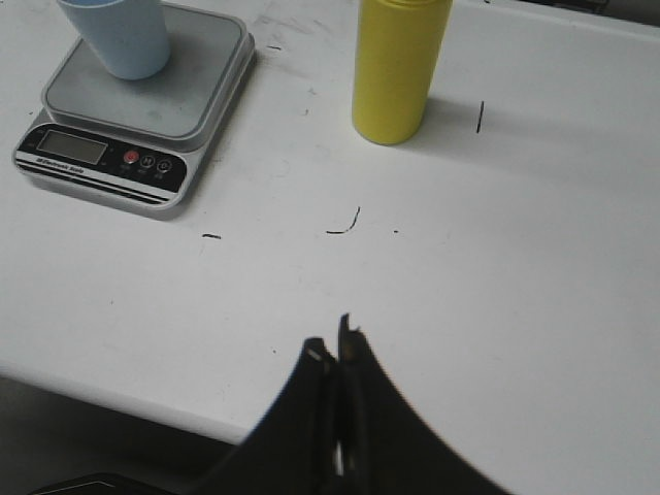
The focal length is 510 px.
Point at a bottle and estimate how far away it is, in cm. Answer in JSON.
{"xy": [395, 66], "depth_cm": 36.3}
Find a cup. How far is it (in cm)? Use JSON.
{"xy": [118, 37], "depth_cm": 37.7}
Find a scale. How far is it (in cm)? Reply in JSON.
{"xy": [138, 102], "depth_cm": 42.0}
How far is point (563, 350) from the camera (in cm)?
36.5
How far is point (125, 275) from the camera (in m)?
0.388
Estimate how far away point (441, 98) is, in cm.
47.5
